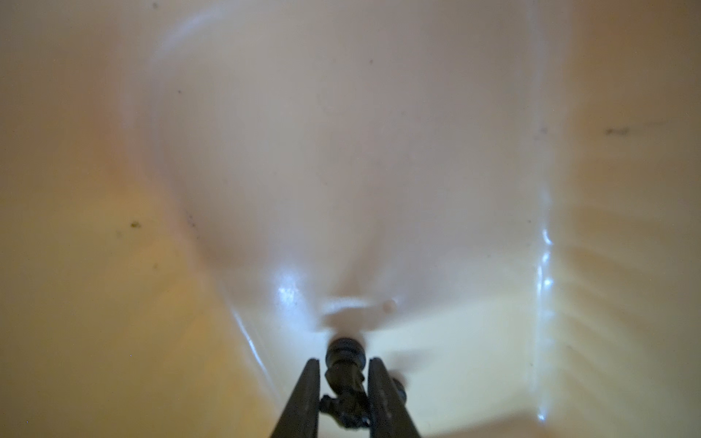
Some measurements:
Operator: Determine whether the spot at pixel (x=392, y=187) is located at a distance greater than 6 cm from the camera.
1: Yes
2: No
Robot: 1
Operator: What's the depth to the spot at pixel (x=187, y=118)?
1: 43.7 cm
2: 24.6 cm
3: 13.8 cm
4: 7.8 cm
Robot: 4
Operator: Quick one: depth of the spot at pixel (x=574, y=372)?
1: 5.2 cm
2: 10.5 cm
3: 21.4 cm
Robot: 2
Operator: How much farther from the camera is the spot at pixel (x=535, y=410) than the spot at pixel (x=200, y=214)?
1: 0.9 cm
2: 8.6 cm
3: 1.9 cm
4: 4.0 cm
Robot: 4
Operator: Along the viewing direction, how far away is the spot at pixel (x=452, y=142)?
1: 8.4 cm
2: 0.8 cm
3: 3.9 cm
4: 1.8 cm
Robot: 1
Operator: What's the straight distance from the spot at pixel (x=187, y=118) over to the spot at pixel (x=574, y=372)?
1: 32.1 cm
2: 9.7 cm
3: 58.5 cm
4: 17.7 cm
Robot: 4
